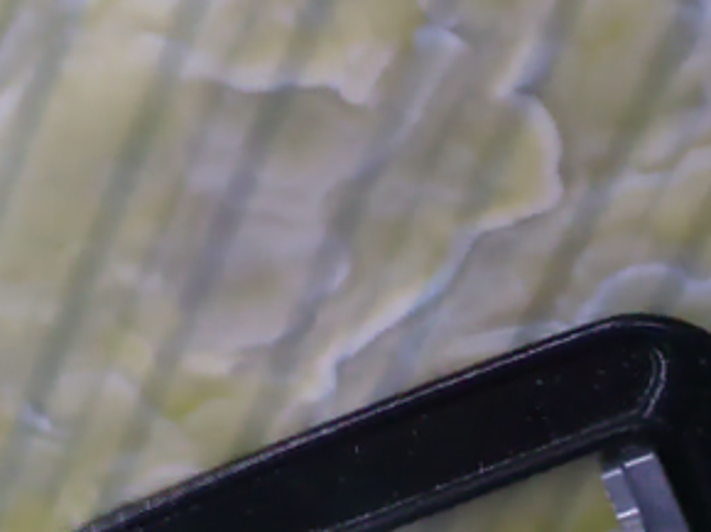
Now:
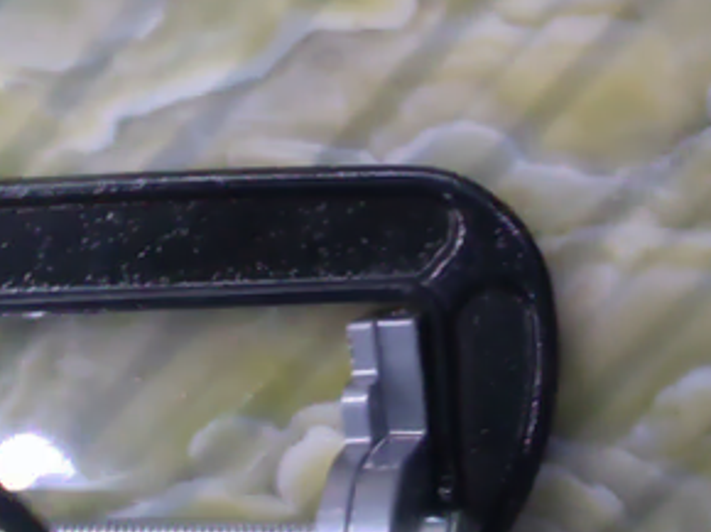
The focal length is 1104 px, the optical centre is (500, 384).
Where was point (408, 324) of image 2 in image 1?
[651, 458]
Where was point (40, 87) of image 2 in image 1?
[260, 360]
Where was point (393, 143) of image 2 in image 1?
[576, 303]
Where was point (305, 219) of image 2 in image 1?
[526, 396]
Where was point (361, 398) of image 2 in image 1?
out of view
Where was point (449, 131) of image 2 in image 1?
[621, 277]
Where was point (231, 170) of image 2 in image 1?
[448, 376]
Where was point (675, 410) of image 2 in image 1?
out of view
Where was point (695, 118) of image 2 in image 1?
out of view
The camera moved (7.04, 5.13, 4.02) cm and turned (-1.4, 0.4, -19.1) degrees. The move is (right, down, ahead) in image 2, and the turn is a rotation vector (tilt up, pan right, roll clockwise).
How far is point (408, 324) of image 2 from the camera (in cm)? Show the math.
Match in image 1: (651, 458)
Lens distortion: small
Corrected for the turn = (651, 458) rotated by (1.4, -0.4, 19.1) degrees = (615, 475)
Disparity in x = 615 - 408 = 207 px
Pixels from centre = 615 - 500 = 115 px
Depth = (focal length * move right - pixels from centre * move ahead) / disparity = (1104 * 7.04 - 115 * 4.02) / 207 = (7772.16 - 462.3) / 207 = 7309.86 / 207 = 35.3 cm
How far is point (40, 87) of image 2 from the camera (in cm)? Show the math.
Match in image 1: (260, 360)
Lens distortion: small
Corrected for the turn = (260, 360) rotated by (1.4, -0.4, 19.1) degrees = (277, 255)
Disparity in x = 277 - 40 = 237 px
Pixels from centre = 277 - 500 = -223 px
Depth = (focal length * move right - pixels from centre * move ahead) / disparity = (1104 * 7.04 - (-223) * 4.02) / 237 = (7772.16 - (-896.46)) / 237 = 8668.62 / 237 = 36.6 cm
